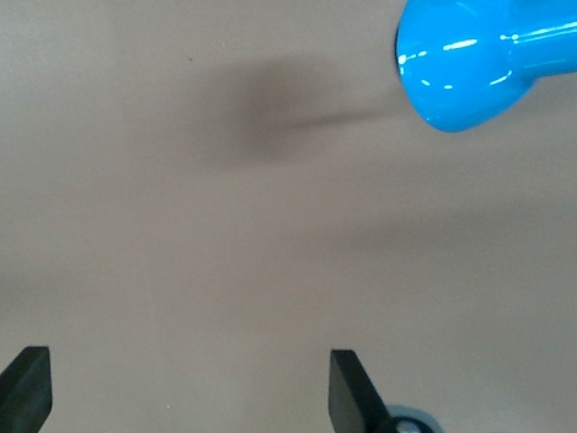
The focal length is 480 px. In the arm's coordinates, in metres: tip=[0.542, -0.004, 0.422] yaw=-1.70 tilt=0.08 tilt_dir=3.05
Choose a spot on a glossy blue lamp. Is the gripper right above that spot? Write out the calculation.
Glossy blue lamp: pixel (477, 37)
Where the gripper would land: (212, 166)
Gap right in the image ≈ 0.184 m
Gap up in the image ≈ 0.125 m
Image right, in the arm's axes = (cos(yaw), sin(yaw)) = (cos(-1.70), sin(-1.70)) = (-0.129, -0.992)
Image up, in the arm's axes = (-sin(yaw), cos(yaw)) = (0.992, -0.129)
Move = gap right × image right + gap up × image up = 0.184 × (-0.129, -0.992) + 0.125 × (0.992, -0.129) = (0.100, -0.199) m
Goal = tip + move = (0.542, -0.004) + (0.100, -0.199) = (0.642, -0.203) m
Length of the move = √(0.100² + (-0.199)²) = 0.223 m
Lined up (within 0.02 m)? 0.223 ≥ 0.02, so no
